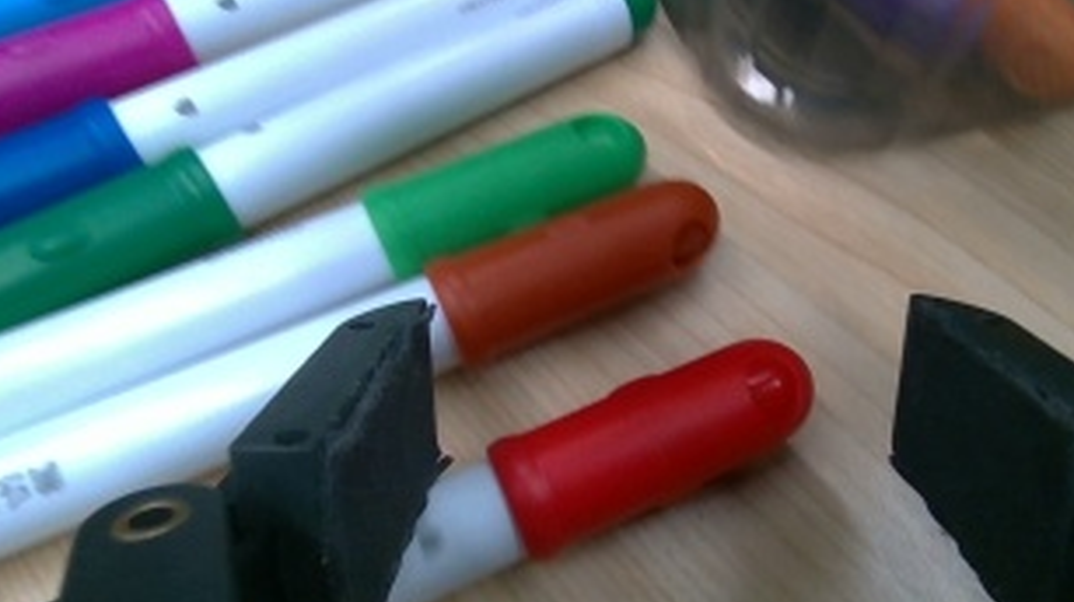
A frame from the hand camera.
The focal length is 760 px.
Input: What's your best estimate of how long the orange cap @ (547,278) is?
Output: about 4.5cm
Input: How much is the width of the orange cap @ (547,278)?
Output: about 1.5cm
